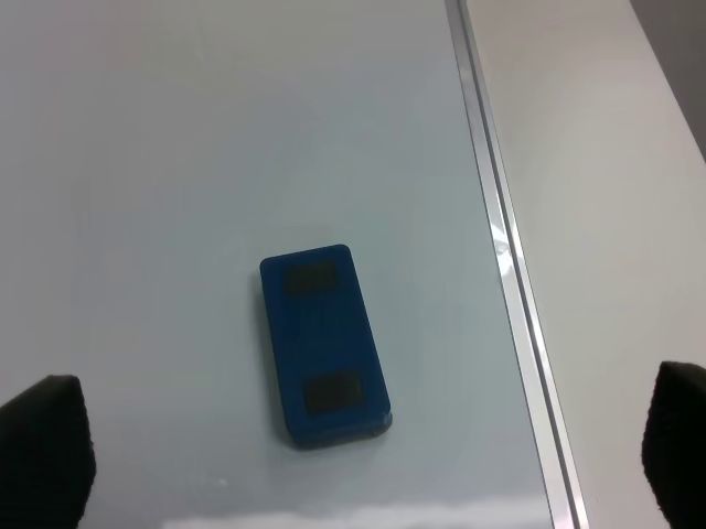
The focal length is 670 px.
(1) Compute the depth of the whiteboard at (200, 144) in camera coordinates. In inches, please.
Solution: 18.6 in
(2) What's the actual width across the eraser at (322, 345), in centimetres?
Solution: 5.4 cm
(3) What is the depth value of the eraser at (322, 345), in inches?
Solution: 14.2 in
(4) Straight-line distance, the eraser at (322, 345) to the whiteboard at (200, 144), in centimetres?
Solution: 19.3 cm
